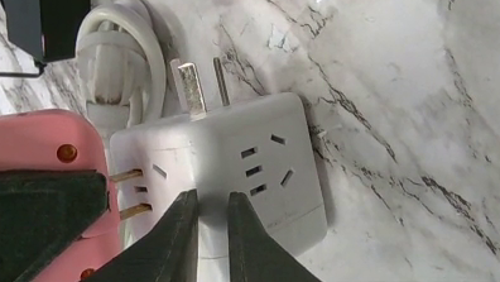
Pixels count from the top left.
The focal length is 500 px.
- What is the vector from the point where the gripper's fingertips close together to the white cube-shaped socket adapter? Camera axes: x right, y down, z forward. Unit: metres.
= (0.010, -0.017, 0.010)
